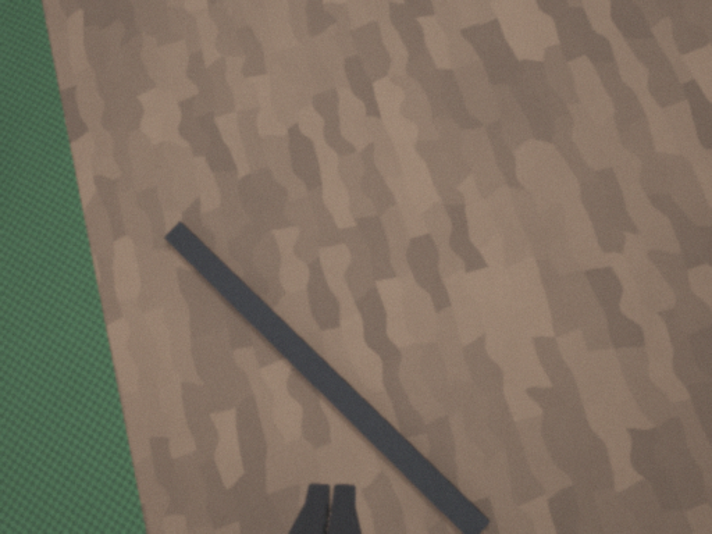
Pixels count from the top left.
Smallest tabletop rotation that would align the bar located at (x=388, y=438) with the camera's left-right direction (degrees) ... 43 deg
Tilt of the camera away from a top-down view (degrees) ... 12 deg
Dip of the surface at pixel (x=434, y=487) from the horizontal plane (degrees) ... 0 deg
